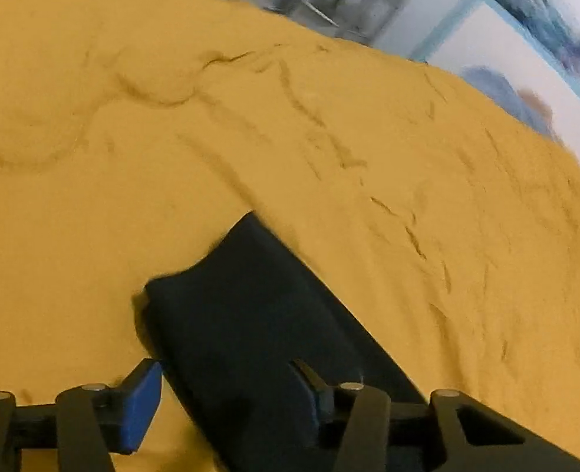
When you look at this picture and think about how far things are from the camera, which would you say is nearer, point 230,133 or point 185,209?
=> point 185,209
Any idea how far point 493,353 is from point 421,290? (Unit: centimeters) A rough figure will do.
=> 14 cm
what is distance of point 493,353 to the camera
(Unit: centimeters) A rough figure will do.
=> 44 cm
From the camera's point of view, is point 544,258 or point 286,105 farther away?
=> point 544,258
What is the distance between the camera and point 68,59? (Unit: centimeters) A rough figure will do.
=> 25 cm
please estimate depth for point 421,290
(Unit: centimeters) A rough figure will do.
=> 40 cm
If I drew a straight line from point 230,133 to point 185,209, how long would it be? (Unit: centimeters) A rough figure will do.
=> 10 cm
